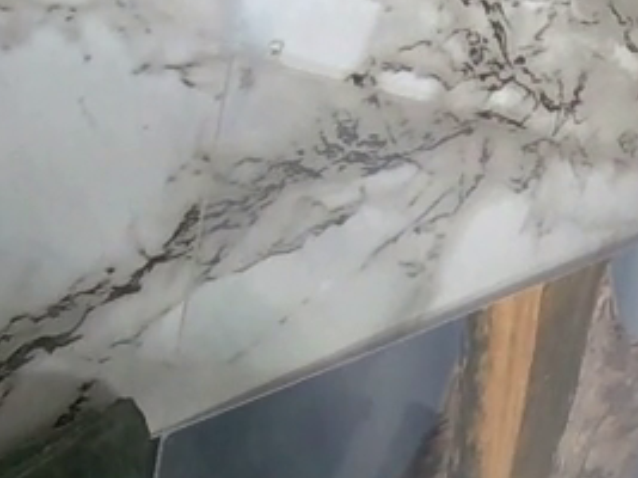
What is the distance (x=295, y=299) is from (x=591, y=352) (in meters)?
0.131

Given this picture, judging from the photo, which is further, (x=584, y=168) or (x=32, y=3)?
(x=584, y=168)

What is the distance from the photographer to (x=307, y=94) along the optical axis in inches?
6.50

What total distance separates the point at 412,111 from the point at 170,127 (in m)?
0.058

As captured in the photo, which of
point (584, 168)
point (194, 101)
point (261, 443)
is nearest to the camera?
point (194, 101)

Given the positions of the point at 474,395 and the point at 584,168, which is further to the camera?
the point at 584,168

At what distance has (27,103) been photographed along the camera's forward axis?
129mm

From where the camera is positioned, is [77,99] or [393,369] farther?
[393,369]

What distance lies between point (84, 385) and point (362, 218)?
2.51 inches

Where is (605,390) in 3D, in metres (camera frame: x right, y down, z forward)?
(0.091, 0.048, 0.288)

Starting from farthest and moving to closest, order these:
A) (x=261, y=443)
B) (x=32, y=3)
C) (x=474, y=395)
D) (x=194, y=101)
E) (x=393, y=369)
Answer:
1. (x=474, y=395)
2. (x=393, y=369)
3. (x=261, y=443)
4. (x=194, y=101)
5. (x=32, y=3)

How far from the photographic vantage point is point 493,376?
23.2cm

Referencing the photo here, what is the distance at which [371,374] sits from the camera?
194 mm

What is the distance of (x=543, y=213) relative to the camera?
23.7 cm

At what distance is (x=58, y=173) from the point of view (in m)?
0.134

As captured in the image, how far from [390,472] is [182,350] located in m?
0.071

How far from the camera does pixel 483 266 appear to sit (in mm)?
222

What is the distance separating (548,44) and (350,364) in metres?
0.090

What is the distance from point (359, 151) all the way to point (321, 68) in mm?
20

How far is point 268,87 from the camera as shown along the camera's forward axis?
0.519ft

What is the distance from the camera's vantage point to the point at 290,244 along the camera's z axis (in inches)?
6.75

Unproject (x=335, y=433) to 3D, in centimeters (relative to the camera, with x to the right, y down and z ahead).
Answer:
(0.4, 4.0, 19.0)

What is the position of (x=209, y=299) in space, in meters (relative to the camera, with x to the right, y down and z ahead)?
(-0.018, 0.010, 0.161)
